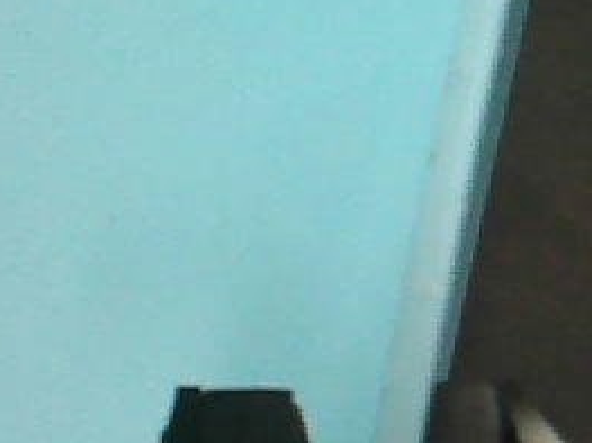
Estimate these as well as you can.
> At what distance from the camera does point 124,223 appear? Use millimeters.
196 mm, roughly.
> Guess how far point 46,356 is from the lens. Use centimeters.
Roughly 19.3 cm.
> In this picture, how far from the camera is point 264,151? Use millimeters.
Close to 195 mm.
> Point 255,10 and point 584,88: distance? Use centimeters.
My estimate is 56.1 cm.
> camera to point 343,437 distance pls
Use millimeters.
180 mm.
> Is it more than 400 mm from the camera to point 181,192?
No
